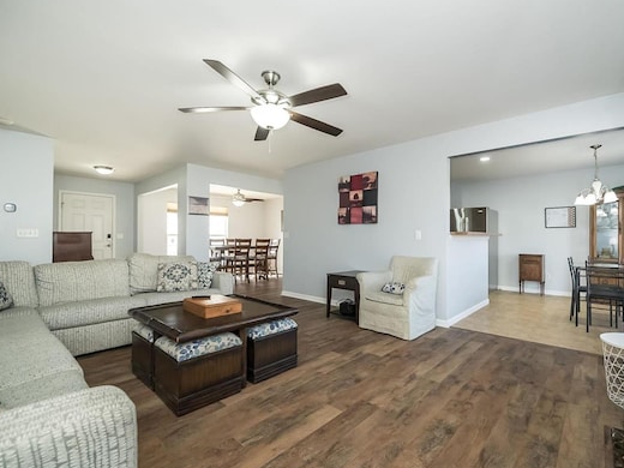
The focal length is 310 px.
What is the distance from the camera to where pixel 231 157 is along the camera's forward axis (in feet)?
17.0

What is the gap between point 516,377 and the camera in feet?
7.68

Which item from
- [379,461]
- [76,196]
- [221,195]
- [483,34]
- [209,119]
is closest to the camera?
[379,461]

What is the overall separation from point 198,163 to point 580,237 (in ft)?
23.2

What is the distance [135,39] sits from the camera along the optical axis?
83.8 inches

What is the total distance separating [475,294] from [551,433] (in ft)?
10.0

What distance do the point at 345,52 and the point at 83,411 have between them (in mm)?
2328

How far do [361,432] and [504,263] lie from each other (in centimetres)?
597

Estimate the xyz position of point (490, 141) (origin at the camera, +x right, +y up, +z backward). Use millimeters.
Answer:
(2018, 1049, -3357)

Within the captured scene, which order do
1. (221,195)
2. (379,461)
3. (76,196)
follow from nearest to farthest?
(379,461) → (76,196) → (221,195)

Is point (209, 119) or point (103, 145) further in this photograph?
point (103, 145)

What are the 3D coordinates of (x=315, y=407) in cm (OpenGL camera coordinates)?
(3, -112, -203)

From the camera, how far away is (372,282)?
12.5 ft

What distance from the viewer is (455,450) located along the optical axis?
5.18 ft

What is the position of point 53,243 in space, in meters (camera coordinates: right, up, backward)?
(-3.70, -0.13, -4.82)

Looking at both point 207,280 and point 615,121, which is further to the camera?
point 207,280

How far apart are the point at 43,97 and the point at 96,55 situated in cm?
121

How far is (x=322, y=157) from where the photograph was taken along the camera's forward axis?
500 centimetres

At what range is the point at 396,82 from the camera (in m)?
2.54

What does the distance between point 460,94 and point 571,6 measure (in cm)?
107

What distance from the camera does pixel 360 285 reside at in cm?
375

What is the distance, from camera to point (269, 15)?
1.83 metres

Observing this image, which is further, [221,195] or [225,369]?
[221,195]
